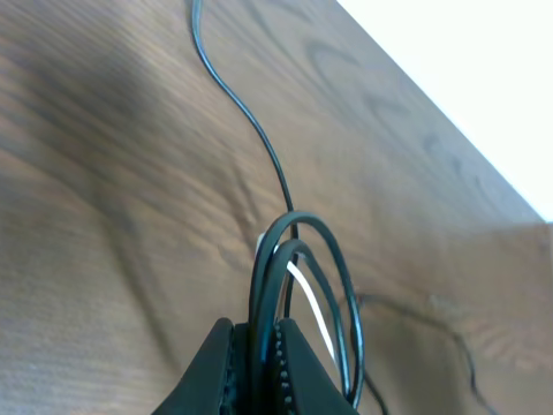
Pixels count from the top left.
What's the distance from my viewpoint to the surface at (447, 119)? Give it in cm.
61.2 centimeters
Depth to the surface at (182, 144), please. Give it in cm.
26.6 centimeters
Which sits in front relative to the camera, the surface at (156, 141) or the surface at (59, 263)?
the surface at (59, 263)
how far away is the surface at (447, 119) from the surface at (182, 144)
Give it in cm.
49.5 centimeters
